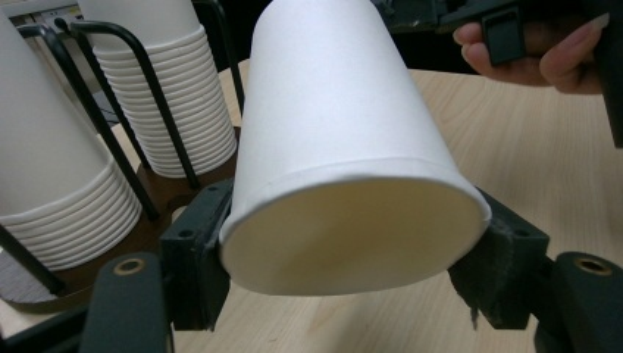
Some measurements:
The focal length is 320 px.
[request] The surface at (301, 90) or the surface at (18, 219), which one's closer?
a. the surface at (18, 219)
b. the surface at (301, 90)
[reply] b
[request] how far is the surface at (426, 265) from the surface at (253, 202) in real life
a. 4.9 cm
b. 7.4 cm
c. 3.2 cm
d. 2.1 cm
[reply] a
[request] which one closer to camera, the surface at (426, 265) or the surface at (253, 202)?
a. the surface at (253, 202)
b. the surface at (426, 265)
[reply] a
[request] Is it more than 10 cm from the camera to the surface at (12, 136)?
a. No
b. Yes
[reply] b
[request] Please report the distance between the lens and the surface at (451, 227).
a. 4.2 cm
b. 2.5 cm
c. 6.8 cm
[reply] c
